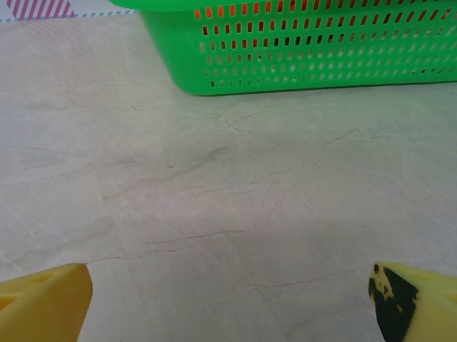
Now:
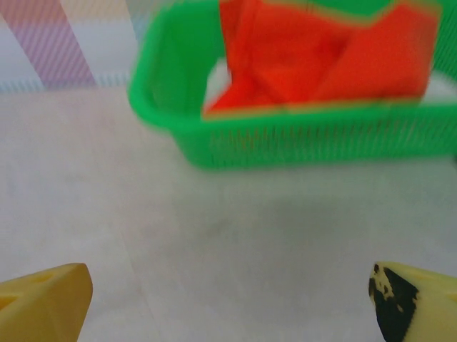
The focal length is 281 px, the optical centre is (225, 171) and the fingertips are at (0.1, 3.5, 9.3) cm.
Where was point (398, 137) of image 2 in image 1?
[442, 43]
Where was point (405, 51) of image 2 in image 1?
out of view
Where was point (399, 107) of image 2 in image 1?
out of view
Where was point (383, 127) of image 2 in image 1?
[425, 24]
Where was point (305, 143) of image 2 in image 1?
[324, 48]
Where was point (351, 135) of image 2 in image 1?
[381, 38]
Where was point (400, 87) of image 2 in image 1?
out of view
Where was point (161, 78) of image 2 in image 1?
out of view
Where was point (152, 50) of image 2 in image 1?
out of view
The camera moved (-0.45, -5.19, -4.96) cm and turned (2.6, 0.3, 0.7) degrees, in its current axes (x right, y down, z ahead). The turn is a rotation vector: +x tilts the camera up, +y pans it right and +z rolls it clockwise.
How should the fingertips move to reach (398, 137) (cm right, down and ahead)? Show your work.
Match in image 1: (442, 43)
Lens distortion: small
Corrected for the turn = (442, 43) rotated by (-2.6, -0.3, -0.7) degrees = (434, 56)
Disparity in y = 56 - 137 = -81 px
Pixels from centre = 56 - 171 = -115 px
Depth = (focal length × move down - pixels from centre × move ahead) / disparity = (281 × (-5.19) - (-115) × (-4.96)) / (-81) = (-1458.39 - 570.4) / (-81) = -2028.79 / (-81) = 25.0 cm
Right of the camera ≈ 15.5 cm
Down from the camera ≈ -3.1 cm
Offset = (right, down, depth) - fingertips = (15.5, -3.1, 25.0) - (0.1, 3.5, 9.3) = (15.4, -6.6, 15.7) cm
Is that point where the fingertips would close? no
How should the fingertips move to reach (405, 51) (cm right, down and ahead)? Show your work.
Match in image 1: out of view, so can't triangulate
Depth by eye ≈ 19.7 cm
Right of the camera ≈ 12.8 cm
Down from the camera ≈ -8.6 cm
Offset = (right, down, depth) - fingertips = (12.8, -8.6, 19.7) - (0.1, 3.5, 9.3) = (12.7, -12.1, 10.4) cm
Is that point where the fingertips would close? no
